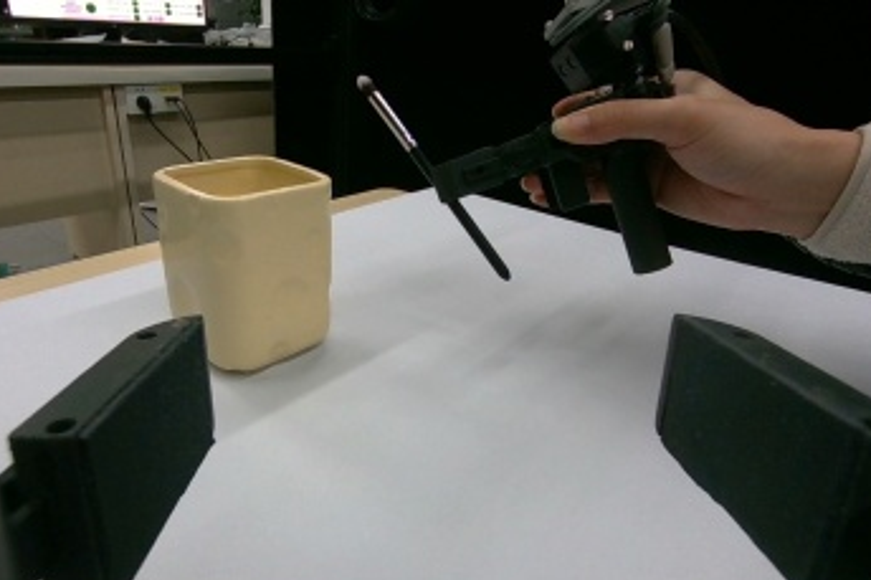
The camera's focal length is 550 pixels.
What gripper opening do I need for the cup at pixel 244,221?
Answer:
~4 inches
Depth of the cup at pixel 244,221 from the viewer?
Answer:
~11 inches
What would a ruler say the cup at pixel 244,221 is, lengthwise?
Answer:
~5 inches
